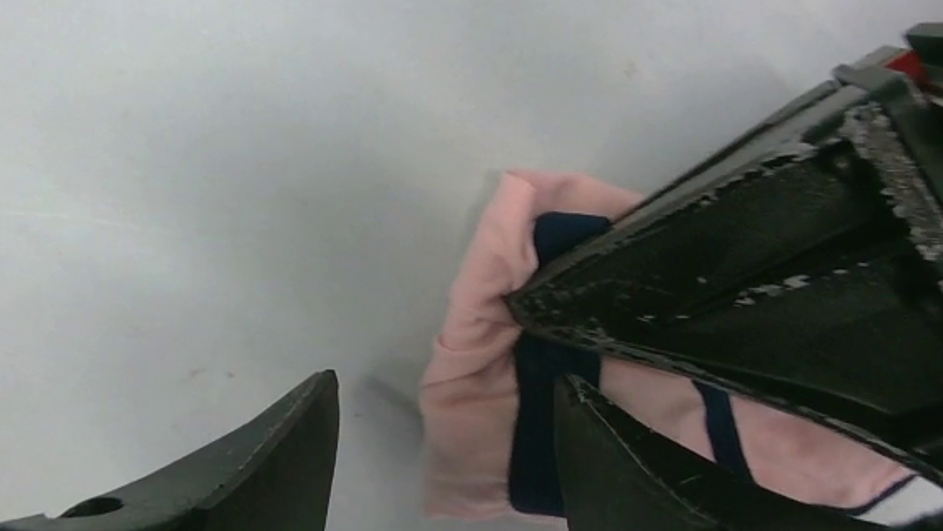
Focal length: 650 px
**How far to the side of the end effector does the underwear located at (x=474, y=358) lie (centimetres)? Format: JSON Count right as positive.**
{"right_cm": 0.8}

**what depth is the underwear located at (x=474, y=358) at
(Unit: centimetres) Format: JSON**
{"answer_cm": 16.3}

